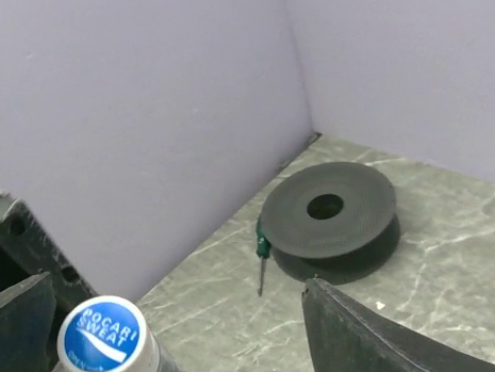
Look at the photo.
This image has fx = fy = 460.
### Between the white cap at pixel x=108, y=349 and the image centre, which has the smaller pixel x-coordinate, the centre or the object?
the object

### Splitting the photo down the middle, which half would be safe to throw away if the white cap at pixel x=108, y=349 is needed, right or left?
right

